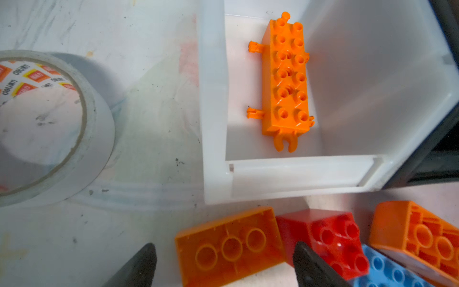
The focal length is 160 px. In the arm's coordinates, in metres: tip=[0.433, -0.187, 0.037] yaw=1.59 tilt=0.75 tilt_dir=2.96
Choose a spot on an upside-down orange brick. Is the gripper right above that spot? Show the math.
Upside-down orange brick: at (231, 248)
Spot straight below the gripper: (222, 242)
Error right in the picture ≈ 0.006 m
Error up in the picture ≈ -0.003 m
Picture right, in the arm's axes = (cos(yaw), sin(yaw)) = (cos(1.59), sin(1.59)) = (-0.019, 1.000)
Picture up, in the arm's axes = (-sin(yaw), cos(yaw)) = (-1.000, -0.019)
Move = error right × picture right + error up × picture up = 0.006 × (-0.019, 1.000) + (-0.003) × (-1.000, -0.019) = (0.003, 0.006) m
New position = tip + move = (0.433, -0.187) + (0.003, 0.006) = (0.436, -0.181) m
Distance to move = √(0.003² + 0.006²) = 0.007 m
Lined up (within 0.02 m)? 0.007 < 0.02, so yes
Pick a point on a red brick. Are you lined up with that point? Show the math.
Red brick: at (328, 238)
Spot straight below the gripper: (222, 242)
Error right in the picture ≈ 0.058 m
Error up in the picture ≈ 0.004 m
Picture right, in the arm's axes = (cos(yaw), sin(yaw)) = (cos(1.59), sin(1.59)) = (-0.019, 1.000)
Picture up, in the arm's axes = (-sin(yaw), cos(yaw)) = (-1.000, -0.019)
Move = error right × picture right + error up × picture up = 0.058 × (-0.019, 1.000) + 0.004 × (-1.000, -0.019) = (-0.005, 0.058) m
New position = tip + move = (0.433, -0.187) + (-0.005, 0.058) = (0.428, -0.129) m
Distance to move = √((-0.005)² + 0.058²) = 0.058 m
Lined up (within 0.02 m)? 0.058 ≥ 0.02, so no
